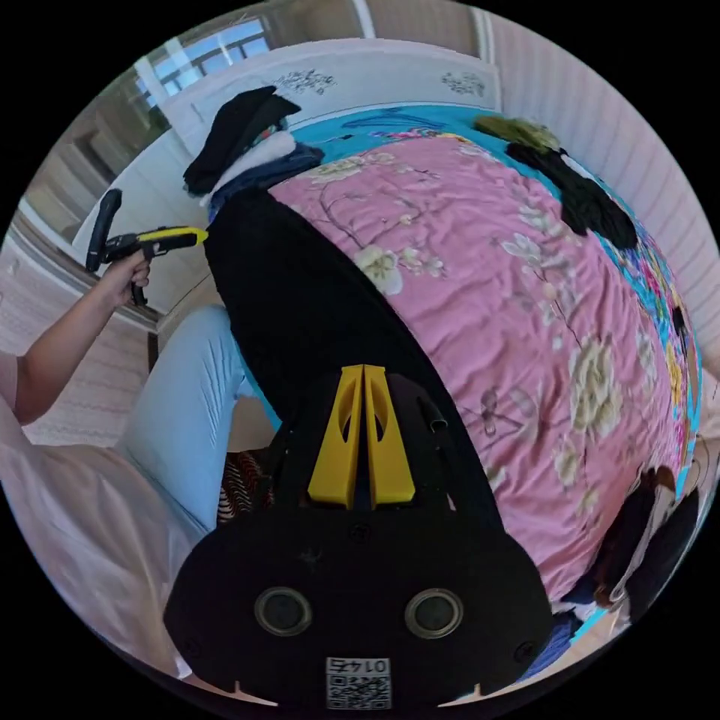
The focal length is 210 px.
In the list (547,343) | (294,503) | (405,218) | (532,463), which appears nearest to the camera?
(294,503)

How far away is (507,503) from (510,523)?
3.3 centimetres

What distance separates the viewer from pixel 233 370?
37.0 cm

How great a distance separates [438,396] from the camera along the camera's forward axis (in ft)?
0.800

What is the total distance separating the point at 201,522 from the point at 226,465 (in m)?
0.168

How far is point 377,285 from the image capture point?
11.37 inches

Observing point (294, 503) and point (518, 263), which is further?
point (518, 263)

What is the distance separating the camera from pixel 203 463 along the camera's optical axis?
0.910ft

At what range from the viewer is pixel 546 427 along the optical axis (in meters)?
0.219

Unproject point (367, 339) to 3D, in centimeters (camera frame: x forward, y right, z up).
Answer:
(26.3, 0.6, 3.5)

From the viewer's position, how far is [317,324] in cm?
27.5

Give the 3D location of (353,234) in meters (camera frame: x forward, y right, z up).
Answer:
(0.316, -0.014, 0.225)

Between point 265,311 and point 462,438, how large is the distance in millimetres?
322

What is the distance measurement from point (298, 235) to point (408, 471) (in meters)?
0.384

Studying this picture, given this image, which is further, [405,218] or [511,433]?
[405,218]

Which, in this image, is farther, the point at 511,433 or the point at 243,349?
the point at 243,349

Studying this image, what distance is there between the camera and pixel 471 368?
0.254m

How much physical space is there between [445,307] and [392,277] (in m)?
0.087

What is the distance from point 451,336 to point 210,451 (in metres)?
0.429

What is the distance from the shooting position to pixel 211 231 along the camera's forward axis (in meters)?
0.354

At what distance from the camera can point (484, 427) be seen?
9.20 inches

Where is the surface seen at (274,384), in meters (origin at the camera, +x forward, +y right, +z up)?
(0.270, -0.119, -0.023)

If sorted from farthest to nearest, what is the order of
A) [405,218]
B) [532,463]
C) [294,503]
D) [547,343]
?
1. [405,218]
2. [547,343]
3. [532,463]
4. [294,503]
